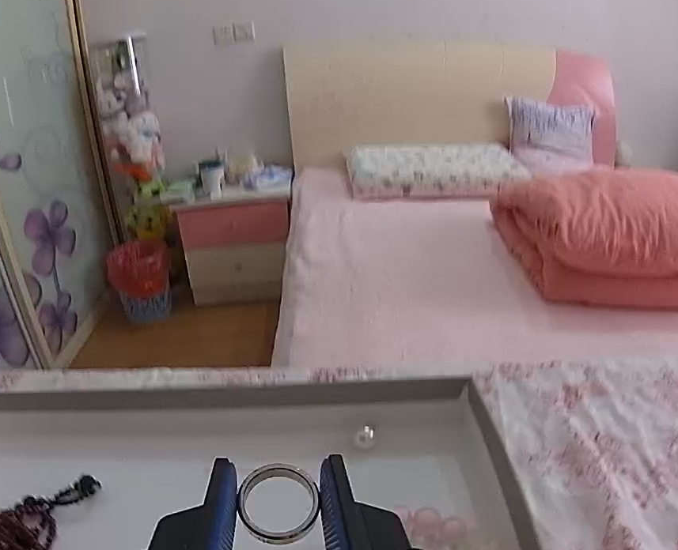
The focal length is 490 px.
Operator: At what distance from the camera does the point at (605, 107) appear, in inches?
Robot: Approx. 75.3 inches
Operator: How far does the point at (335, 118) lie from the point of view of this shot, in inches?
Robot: Approx. 77.0 inches
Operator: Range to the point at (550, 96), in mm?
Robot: Approx. 1917 millimeters
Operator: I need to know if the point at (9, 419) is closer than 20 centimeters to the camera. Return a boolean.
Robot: False
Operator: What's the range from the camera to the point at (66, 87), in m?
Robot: Approx. 1.714 meters
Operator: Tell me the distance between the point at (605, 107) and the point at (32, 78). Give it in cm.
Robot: Approx. 237.0 centimeters
